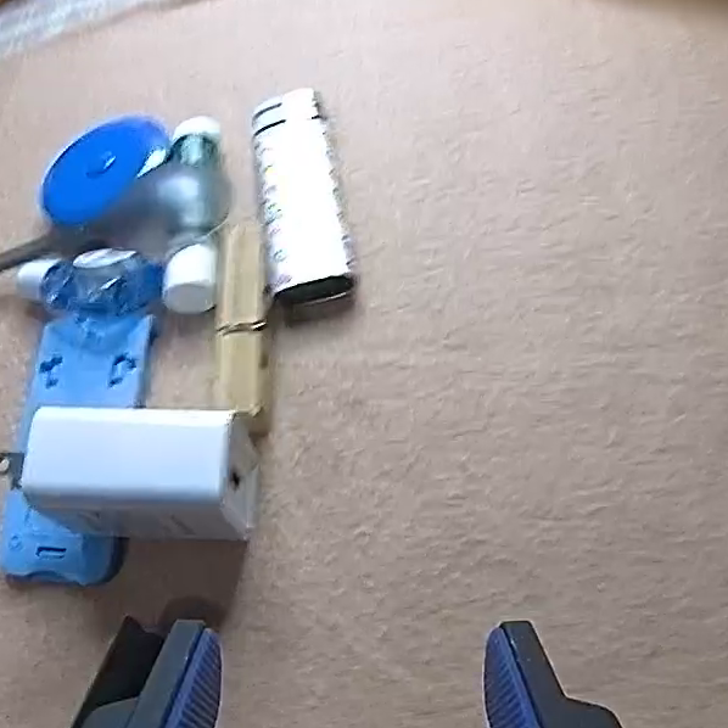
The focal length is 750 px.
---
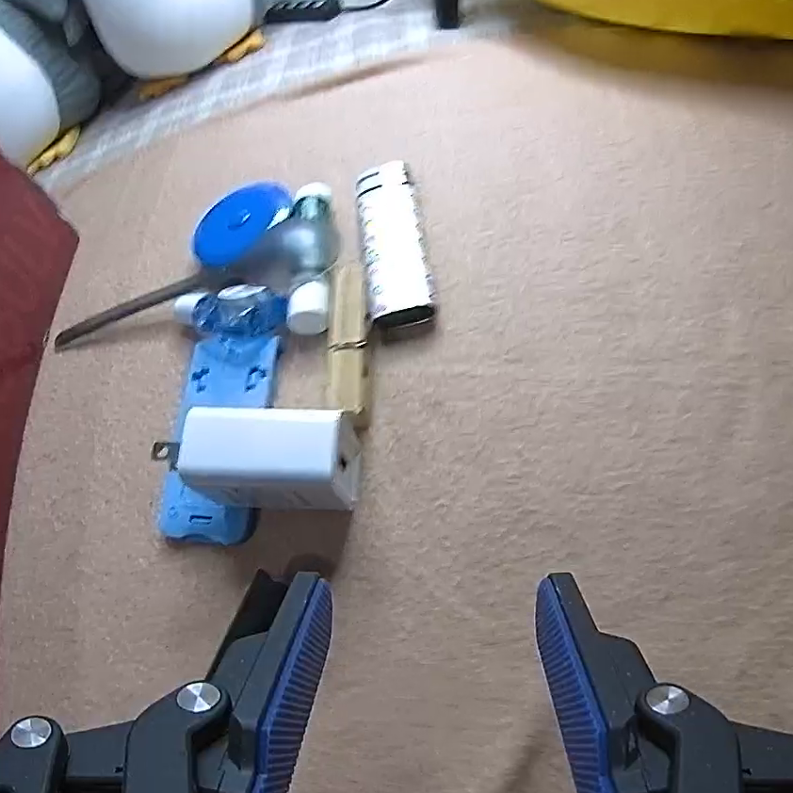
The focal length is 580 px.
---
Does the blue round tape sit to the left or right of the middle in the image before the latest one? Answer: Left.
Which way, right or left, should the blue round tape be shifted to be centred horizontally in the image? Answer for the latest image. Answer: Right.
